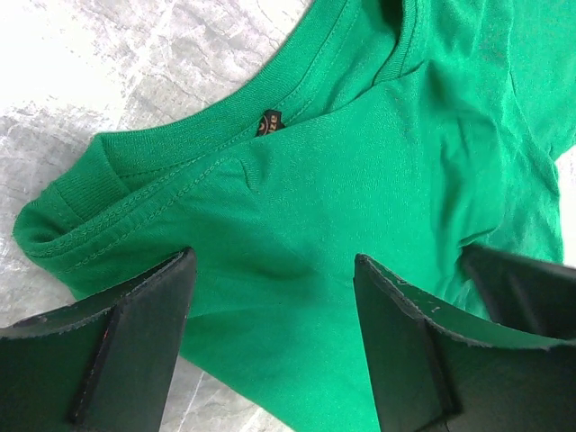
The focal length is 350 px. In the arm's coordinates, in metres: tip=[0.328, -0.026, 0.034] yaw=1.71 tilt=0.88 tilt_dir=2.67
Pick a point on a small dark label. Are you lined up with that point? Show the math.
Small dark label: pixel (271, 123)
Where the gripper would land if lowered vertically: (252, 250)
Offset right in the image ≈ 0.010 m
Offset up in the image ≈ 0.057 m
Image right, in the arm's axes = (cos(yaw), sin(yaw)) = (cos(1.71), sin(1.71)) = (-0.139, 0.990)
Image up, in the arm's axes = (-sin(yaw), cos(yaw)) = (-0.990, -0.139)
Move = offset right · image right + offset up · image up = 0.010 · (-0.139, 0.990) + 0.057 · (-0.990, -0.139) = (-0.058, 0.002) m
Goal = tip + move = (0.328, -0.026) + (-0.058, 0.002) = (0.270, -0.024) m
Length of the move = √((-0.058)² + 0.002²) = 0.058 m
Lined up (within 0.02 m)? 0.058 ≥ 0.02, so no
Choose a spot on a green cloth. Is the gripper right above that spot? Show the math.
Green cloth: pixel (428, 112)
Where the gripper would land if lowered vertically: (252, 250)
Offset right in the image ≈ 0.118 m
Offset up in the image ≈ 0.068 m
Image right, in the arm's axes = (cos(yaw), sin(yaw)) = (cos(1.71), sin(1.71)) = (-0.139, 0.990)
Image up, in the arm's axes = (-sin(yaw), cos(yaw)) = (-0.990, -0.139)
Move = offset right · image right + offset up · image up = 0.118 · (-0.139, 0.990) + 0.068 · (-0.990, -0.139) = (-0.084, 0.107) m
Goal = tip + move = (0.328, -0.026) + (-0.084, 0.107) = (0.244, 0.081) m
Length of the move = √((-0.084)² + 0.107²) = 0.136 m
Lined up (within 0.02 m)? 0.136 ≥ 0.02, so no
